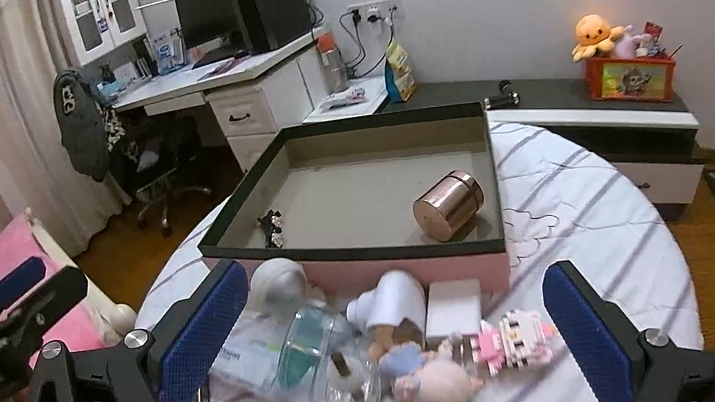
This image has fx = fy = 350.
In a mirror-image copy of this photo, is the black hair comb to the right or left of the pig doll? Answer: right
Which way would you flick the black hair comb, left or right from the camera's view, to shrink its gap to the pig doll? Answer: right
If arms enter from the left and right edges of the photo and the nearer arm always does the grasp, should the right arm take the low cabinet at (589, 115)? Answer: yes
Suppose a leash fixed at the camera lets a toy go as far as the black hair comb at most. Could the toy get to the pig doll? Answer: yes
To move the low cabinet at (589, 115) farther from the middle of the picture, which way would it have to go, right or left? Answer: right
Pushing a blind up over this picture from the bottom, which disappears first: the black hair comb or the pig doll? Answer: the pig doll
